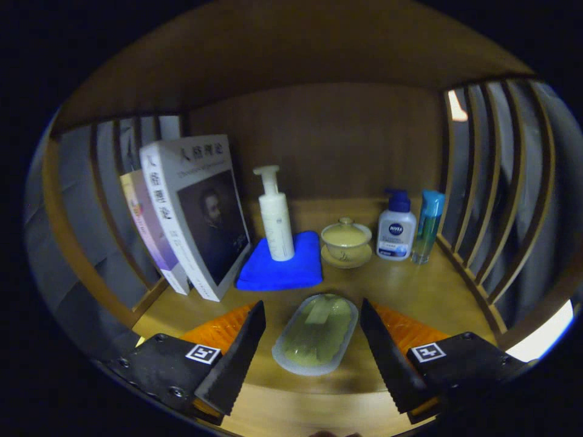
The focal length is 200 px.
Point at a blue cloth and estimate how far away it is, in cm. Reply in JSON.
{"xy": [269, 275], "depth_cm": 28.6}
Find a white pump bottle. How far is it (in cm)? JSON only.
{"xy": [274, 210], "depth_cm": 29.3}
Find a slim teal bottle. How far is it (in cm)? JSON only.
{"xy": [433, 198], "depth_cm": 24.8}
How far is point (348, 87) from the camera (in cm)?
26.5
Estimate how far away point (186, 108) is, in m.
0.28
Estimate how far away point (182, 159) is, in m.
0.19
